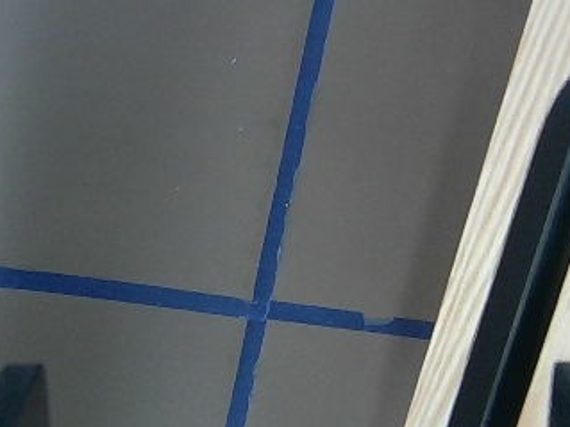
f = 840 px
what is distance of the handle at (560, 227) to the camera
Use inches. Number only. 5.6
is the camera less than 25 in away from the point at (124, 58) Yes
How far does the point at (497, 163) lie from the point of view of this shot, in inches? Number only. 10.7
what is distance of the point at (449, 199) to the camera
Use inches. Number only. 16.6
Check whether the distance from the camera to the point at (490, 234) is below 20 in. Yes
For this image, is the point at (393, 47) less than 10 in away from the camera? No
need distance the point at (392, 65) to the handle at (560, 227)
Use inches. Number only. 10.5
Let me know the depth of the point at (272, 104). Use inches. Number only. 15.4
